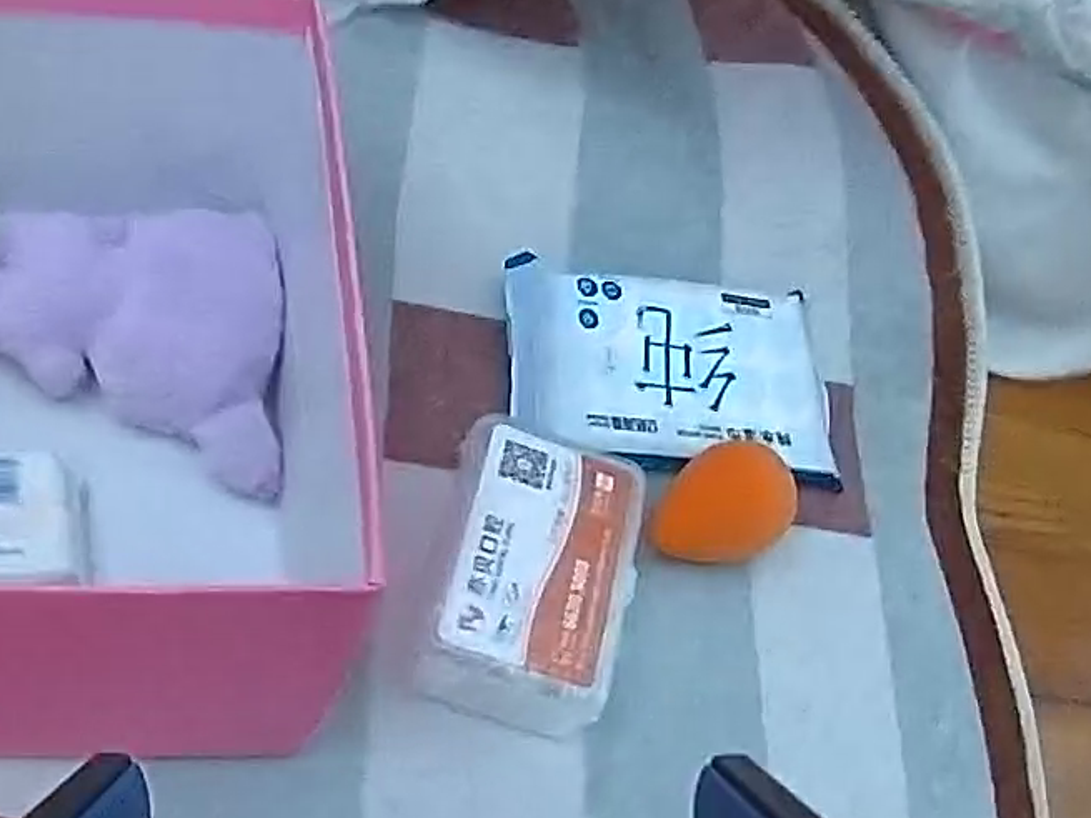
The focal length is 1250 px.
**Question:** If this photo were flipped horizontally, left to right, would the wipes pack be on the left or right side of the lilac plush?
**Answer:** left

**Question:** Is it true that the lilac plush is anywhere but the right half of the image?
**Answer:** yes

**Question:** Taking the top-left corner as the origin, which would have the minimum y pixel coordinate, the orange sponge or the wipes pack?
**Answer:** the wipes pack

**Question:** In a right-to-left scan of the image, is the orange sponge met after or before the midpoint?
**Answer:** before

